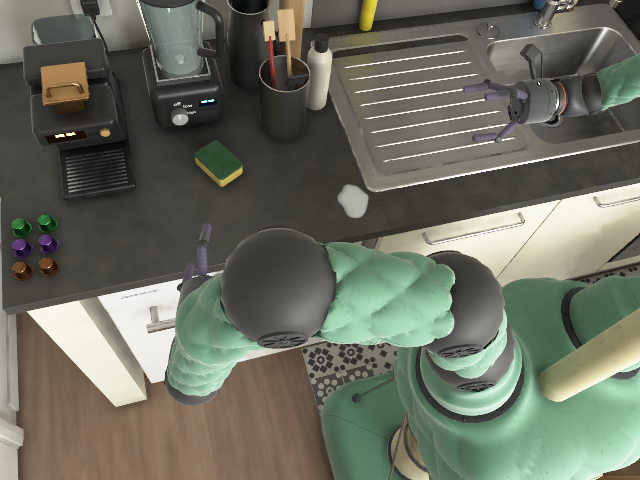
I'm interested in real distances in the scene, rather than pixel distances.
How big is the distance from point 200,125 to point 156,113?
109 mm

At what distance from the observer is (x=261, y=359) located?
193.7 centimetres

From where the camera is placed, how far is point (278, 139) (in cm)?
131.4

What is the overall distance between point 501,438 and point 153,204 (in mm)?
815

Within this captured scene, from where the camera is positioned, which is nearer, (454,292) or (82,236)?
(454,292)

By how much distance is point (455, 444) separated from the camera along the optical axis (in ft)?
2.854

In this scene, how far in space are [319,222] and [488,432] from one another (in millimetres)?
558

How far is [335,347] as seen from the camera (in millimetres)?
1978

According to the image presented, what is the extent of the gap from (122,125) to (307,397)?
110.4 centimetres

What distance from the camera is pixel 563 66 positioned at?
172.8 centimetres

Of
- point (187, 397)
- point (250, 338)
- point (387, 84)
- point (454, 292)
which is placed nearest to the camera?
point (250, 338)

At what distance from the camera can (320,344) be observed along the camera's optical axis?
197.9 cm

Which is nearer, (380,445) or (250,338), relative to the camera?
(250,338)

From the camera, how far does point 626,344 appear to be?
67.0cm

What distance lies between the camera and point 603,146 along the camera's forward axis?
139.5 centimetres

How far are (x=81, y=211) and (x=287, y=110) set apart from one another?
488 mm

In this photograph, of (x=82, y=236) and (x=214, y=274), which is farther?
(x=214, y=274)

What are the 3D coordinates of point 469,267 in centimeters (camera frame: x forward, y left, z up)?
(53.4, -14.3, -2.6)

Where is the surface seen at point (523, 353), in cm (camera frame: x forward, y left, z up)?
(86.9, -31.7, -17.7)

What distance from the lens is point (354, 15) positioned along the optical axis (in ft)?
4.998

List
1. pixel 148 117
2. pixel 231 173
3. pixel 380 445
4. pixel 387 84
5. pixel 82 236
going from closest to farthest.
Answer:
pixel 82 236
pixel 231 173
pixel 148 117
pixel 387 84
pixel 380 445

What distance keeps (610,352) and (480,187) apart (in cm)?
65.5

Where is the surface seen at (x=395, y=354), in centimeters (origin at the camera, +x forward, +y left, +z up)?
(198.6, -26.9, -40.8)
